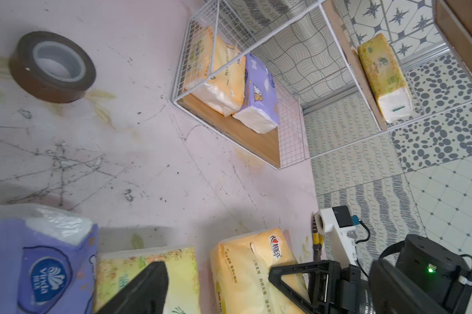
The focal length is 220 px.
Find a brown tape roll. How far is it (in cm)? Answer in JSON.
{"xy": [51, 66], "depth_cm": 21.3}
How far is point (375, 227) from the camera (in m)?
0.67
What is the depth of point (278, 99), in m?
0.70
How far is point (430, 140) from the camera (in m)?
0.66
